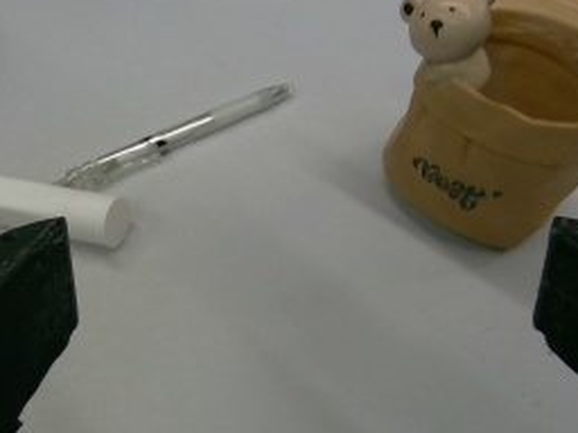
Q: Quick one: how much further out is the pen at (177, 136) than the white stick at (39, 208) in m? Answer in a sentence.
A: Along the optical axis, the pen at (177, 136) is offset behind the white stick at (39, 208) by 0.046 meters.
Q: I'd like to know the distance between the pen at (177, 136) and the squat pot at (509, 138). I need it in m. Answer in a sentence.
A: The segment joining the pen at (177, 136) and the squat pot at (509, 138) has a length of 0.166 meters.
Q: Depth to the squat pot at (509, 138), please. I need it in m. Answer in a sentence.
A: The squat pot at (509, 138) lies at roughly 0.180 meters from the camera.
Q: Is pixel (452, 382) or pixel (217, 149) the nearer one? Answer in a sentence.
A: Comparing pixel (452, 382) and pixel (217, 149), the smaller distance from the camera belongs to pixel (452, 382).
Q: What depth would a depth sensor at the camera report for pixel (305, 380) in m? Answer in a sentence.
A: From the lens, pixel (305, 380) is about 0.194 meters away.
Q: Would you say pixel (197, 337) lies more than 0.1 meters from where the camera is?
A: yes
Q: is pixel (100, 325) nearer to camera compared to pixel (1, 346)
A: no
